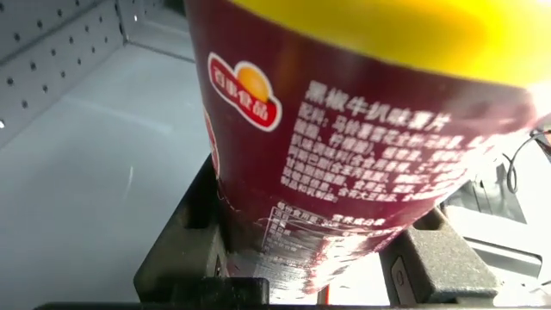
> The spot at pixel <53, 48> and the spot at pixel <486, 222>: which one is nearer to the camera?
The spot at pixel <53, 48> is closer.
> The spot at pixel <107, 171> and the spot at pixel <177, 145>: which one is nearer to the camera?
The spot at pixel <107, 171> is closer.
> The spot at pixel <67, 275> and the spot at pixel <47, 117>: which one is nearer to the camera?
The spot at pixel <67, 275> is closer.
